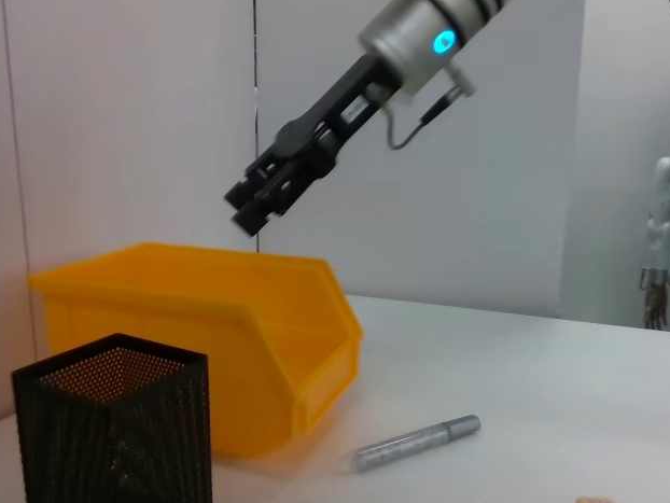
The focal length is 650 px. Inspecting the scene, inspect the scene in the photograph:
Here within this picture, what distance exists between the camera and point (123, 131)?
0.639 metres

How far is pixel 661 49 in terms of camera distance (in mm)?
2305

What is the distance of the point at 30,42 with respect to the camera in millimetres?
526

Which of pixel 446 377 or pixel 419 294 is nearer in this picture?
pixel 446 377

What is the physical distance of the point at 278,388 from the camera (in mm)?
425

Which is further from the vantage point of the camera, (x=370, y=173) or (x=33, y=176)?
(x=370, y=173)

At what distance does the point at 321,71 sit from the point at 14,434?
557 mm

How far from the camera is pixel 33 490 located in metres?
0.342

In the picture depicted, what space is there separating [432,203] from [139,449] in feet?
1.920

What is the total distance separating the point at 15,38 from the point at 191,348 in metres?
0.283

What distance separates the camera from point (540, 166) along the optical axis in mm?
795

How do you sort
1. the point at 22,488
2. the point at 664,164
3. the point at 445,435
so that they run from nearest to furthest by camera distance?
the point at 22,488, the point at 445,435, the point at 664,164

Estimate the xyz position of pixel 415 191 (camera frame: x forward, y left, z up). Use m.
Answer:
(0.841, -0.103, 0.077)

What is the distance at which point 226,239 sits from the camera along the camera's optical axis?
0.847 m

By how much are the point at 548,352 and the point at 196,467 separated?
43.6cm

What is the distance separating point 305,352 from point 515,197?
0.386 m

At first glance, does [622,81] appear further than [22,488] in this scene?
Yes

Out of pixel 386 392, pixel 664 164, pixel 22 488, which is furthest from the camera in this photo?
pixel 664 164

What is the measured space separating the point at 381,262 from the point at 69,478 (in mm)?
589

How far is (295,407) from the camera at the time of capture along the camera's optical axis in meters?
0.425

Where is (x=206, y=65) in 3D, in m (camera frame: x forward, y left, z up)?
(0.764, 0.149, 0.216)

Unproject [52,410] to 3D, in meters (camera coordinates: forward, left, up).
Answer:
(0.320, 0.138, -0.078)

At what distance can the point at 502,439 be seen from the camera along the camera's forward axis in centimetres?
49.9
